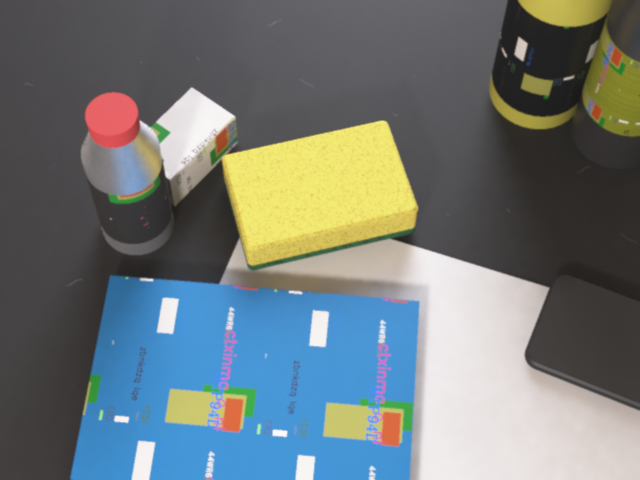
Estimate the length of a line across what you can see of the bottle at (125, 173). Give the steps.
Physical span: about 4.6 cm
Edges: (88, 181), (163, 165)
Span in pixels = sqrt((163 - 88)^2 + (181 - 165)^2) = 77 px
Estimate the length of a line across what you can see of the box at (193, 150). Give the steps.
Physical span: about 4.8 cm
Edges: (161, 118), (211, 168)
Span in pixels = sqrt((211 - 161)^2 + (168 - 118)^2) = 71 px
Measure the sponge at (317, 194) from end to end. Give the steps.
Physical span: about 11.5 cm
Edges: (233, 214), (405, 174)
Span in pixels = sqrt((405 - 233)^2 + (214 - 174)^2) = 177 px
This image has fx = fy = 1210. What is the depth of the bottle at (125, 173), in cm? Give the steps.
Distance = focal length * physical span / span in pixels = 1210 * 4.6 / 77 = 72.3 cm
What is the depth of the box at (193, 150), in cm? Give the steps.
Distance = focal length * physical span / span in pixels = 1210 * 4.8 / 71 = 81.8 cm
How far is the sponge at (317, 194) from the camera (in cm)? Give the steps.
Distance = focal length * physical span / span in pixels = 1210 * 11.5 / 177 = 78.6 cm
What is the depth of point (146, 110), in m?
0.853
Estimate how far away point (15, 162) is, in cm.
83.0
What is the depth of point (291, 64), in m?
0.873
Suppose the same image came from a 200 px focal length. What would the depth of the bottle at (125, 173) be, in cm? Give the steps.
Distance = focal length * physical span / span in pixels = 200 * 4.6 / 77 = 11.9 cm
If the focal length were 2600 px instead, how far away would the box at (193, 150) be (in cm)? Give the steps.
Distance = focal length * physical span / span in pixels = 2600 * 4.8 / 71 = 175.8 cm
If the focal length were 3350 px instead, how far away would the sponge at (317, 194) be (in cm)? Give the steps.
Distance = focal length * physical span / span in pixels = 3350 * 11.5 / 177 = 217.7 cm
